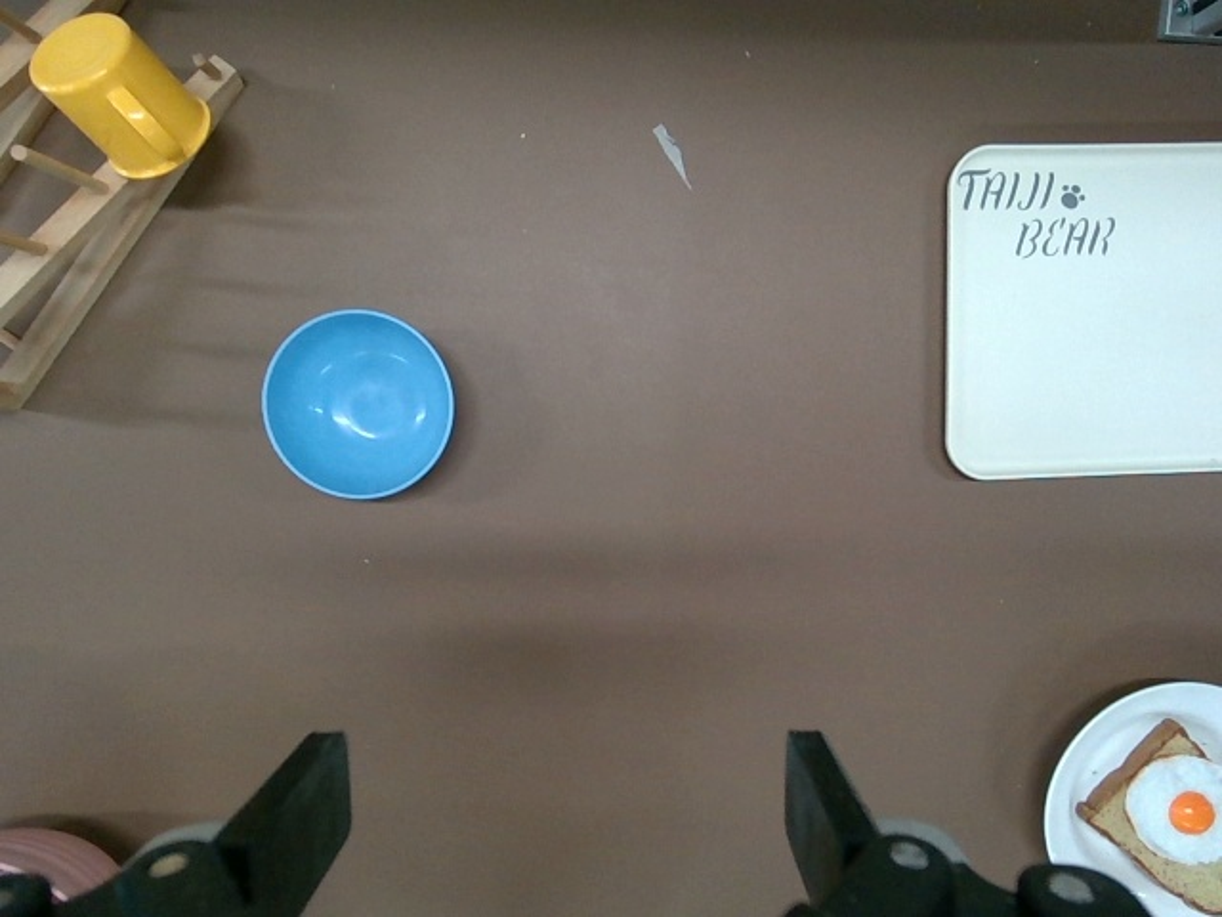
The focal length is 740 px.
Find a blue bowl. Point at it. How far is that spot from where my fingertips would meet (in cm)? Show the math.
Where the fingertips would meet: pixel (571, 747), depth ~ 16.4 cm
Blue bowl: pixel (358, 392), depth ~ 56.8 cm
Ahead = object depth - fingertip depth = 56.8 - 16.4 = 40.4 cm
Right of the fingertips ~ -18.9 cm
Down from the fingertips ~ -11.9 cm
Total distance = sqrt(ahead**2 + right**2 + down**2) = sqrt(40.4**2 + (-18.9)**2 + (-11.9)**2) = 46.2 cm
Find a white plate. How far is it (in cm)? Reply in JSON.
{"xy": [1110, 736], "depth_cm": 61.7}
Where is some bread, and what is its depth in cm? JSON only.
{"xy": [1110, 807], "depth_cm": 61.3}
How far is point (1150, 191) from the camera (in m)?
0.60
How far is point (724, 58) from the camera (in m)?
0.57
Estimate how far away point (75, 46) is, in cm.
45.3
